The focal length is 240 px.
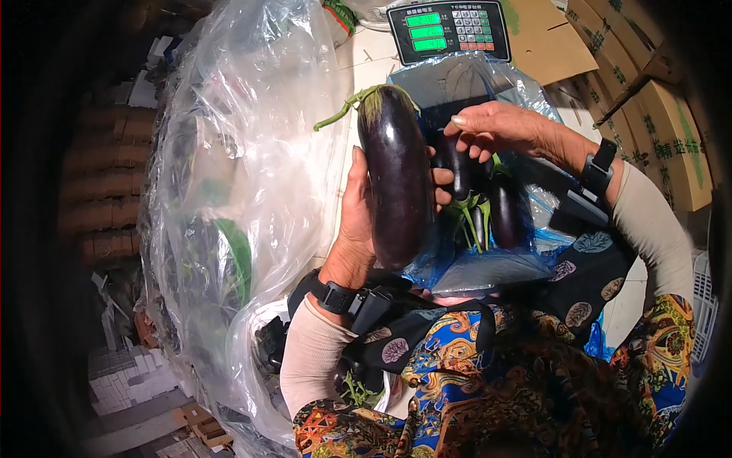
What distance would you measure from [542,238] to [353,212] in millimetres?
298

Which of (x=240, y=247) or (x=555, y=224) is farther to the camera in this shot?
(x=240, y=247)

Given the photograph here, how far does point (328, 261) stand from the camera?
0.917 feet

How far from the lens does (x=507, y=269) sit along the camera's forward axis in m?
0.298

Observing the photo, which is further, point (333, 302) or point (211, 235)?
point (211, 235)

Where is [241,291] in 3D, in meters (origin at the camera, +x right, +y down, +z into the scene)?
(-0.455, 0.177, 0.740)

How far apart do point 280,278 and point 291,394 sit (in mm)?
566

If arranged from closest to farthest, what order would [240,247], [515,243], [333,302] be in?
[333,302], [515,243], [240,247]

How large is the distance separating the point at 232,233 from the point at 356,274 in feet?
2.147

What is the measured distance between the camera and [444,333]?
1.245 ft

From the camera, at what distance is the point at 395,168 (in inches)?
8.28

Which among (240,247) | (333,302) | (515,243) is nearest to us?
(333,302)

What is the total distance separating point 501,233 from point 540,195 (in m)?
0.144

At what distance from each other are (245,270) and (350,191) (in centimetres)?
67.0

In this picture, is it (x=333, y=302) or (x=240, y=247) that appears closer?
(x=333, y=302)

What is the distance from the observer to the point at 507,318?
1.063 ft

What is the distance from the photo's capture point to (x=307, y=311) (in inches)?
11.07

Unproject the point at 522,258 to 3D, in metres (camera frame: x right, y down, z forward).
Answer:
(0.241, 0.026, 0.312)

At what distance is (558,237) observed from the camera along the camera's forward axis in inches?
10.79

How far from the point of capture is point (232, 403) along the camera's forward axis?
1008 mm

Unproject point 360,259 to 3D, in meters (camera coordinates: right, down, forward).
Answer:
(-0.011, 0.022, 0.288)

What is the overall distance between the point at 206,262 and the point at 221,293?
165 millimetres

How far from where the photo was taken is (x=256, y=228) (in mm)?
743
